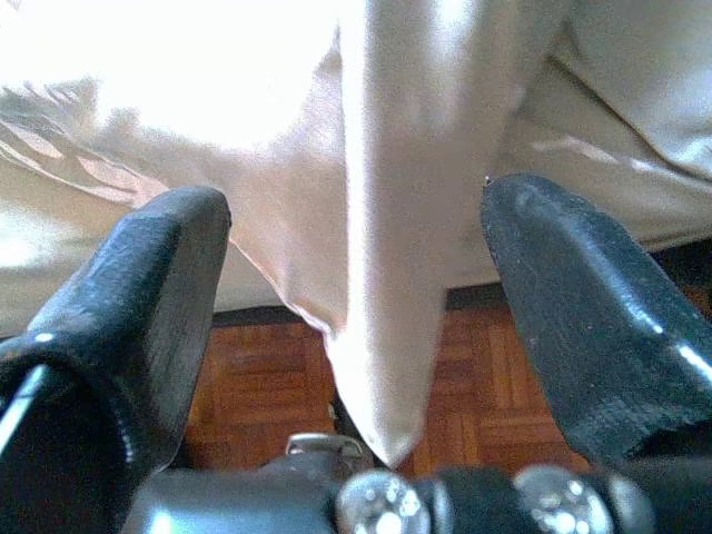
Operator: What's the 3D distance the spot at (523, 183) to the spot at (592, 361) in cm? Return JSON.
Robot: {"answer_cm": 3.5}
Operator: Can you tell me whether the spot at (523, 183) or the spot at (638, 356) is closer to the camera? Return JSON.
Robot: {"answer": "spot at (638, 356)"}
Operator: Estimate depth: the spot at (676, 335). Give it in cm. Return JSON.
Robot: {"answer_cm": 5.3}
